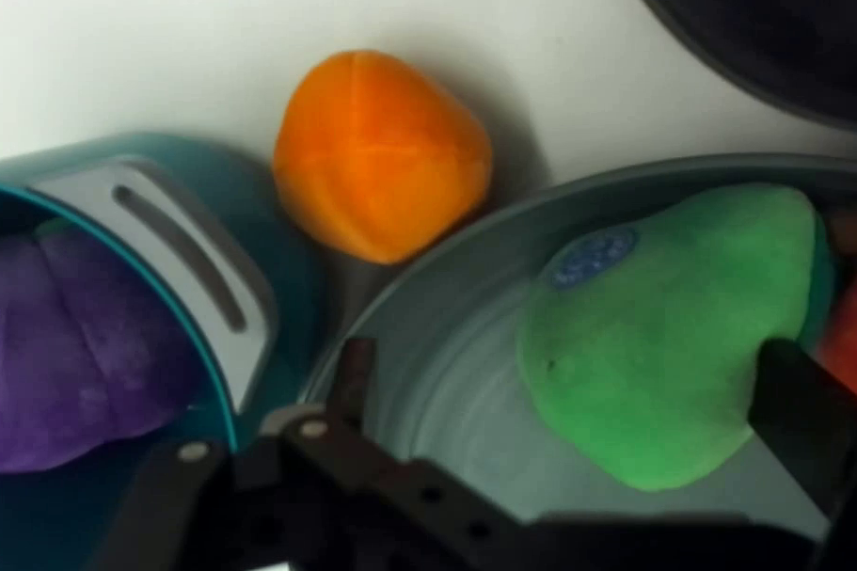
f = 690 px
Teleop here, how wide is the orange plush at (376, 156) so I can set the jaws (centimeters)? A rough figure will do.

5 cm.

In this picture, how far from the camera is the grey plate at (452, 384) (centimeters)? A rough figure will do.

22 cm.

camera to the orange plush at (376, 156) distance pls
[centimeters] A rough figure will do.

16 cm.

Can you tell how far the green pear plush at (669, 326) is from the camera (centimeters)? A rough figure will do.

15 cm.

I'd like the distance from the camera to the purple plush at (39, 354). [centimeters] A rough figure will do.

17 cm.

